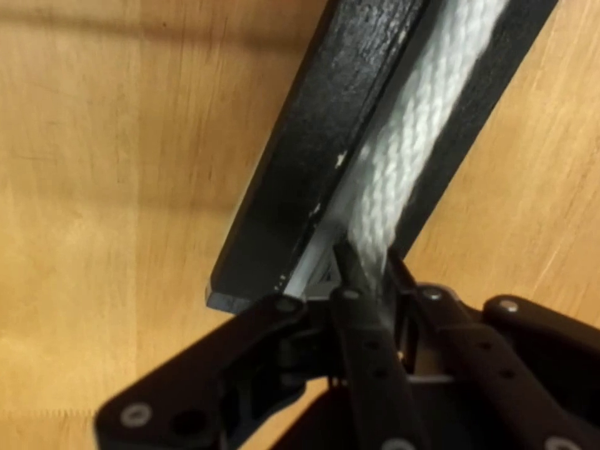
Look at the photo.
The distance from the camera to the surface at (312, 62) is 145 mm.
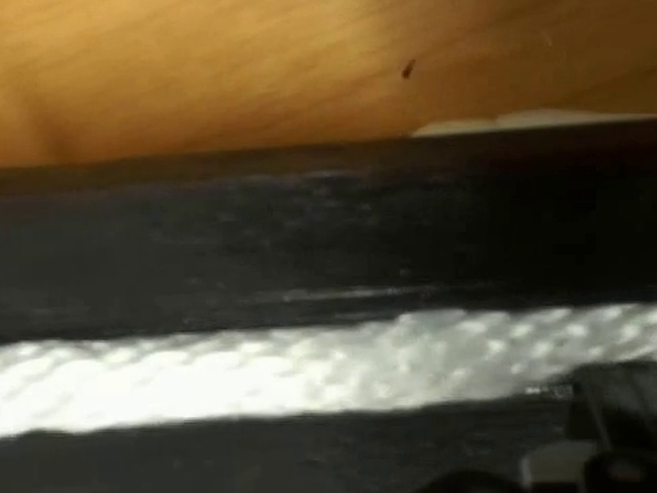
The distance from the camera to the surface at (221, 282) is 169 mm.
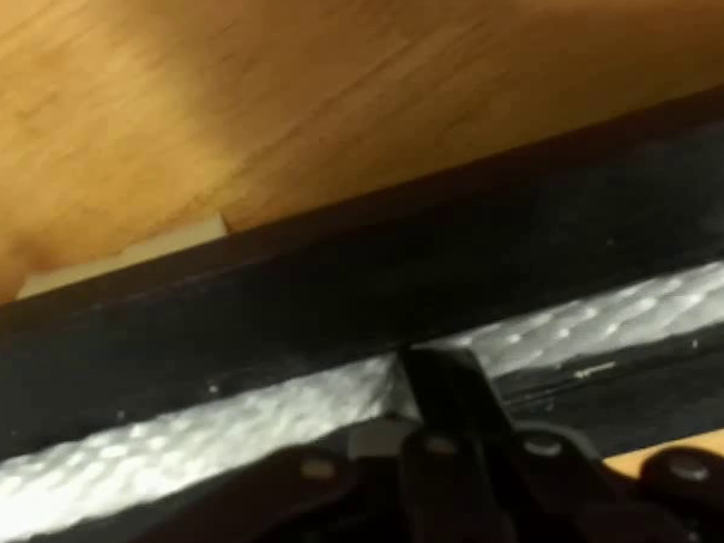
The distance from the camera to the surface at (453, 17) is 193 mm.
